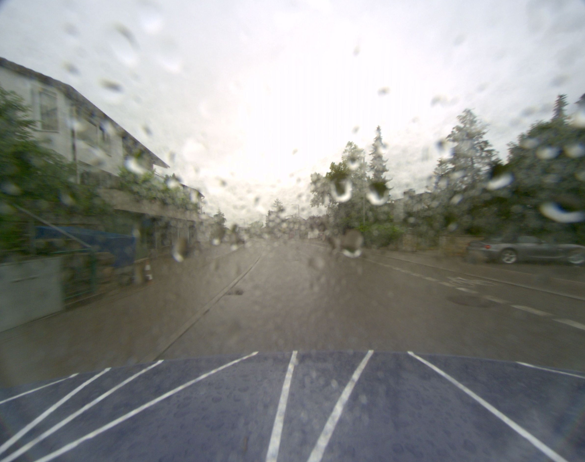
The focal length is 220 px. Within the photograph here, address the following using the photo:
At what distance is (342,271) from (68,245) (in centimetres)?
860

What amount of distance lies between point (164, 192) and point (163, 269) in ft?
19.1

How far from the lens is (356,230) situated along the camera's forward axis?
20.3m

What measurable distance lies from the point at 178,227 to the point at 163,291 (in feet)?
60.0

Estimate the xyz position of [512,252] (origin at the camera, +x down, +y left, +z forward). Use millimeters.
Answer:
(892, -9021, 8983)

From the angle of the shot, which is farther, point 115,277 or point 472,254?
point 472,254

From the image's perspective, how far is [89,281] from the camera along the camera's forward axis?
524cm

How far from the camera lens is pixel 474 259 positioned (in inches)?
413

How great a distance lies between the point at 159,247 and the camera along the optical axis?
18.2 metres

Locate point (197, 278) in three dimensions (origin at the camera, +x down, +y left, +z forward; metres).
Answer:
(1.83, 3.58, 8.53)

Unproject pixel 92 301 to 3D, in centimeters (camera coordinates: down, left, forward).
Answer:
(163, 459, 518)

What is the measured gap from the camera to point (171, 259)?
13.3 meters

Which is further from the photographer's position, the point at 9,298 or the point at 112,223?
the point at 112,223

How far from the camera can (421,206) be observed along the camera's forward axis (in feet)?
83.6

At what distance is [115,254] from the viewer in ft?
21.6

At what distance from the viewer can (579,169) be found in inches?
402

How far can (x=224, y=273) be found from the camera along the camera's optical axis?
990 centimetres

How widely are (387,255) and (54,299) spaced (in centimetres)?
1444

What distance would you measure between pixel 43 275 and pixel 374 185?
27.8m

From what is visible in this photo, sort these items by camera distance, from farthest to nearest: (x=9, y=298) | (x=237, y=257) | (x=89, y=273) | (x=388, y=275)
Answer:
(x=237, y=257) → (x=388, y=275) → (x=89, y=273) → (x=9, y=298)

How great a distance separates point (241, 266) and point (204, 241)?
20305 millimetres

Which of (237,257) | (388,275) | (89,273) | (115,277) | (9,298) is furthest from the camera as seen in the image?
(237,257)

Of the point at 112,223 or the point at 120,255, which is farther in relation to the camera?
the point at 112,223
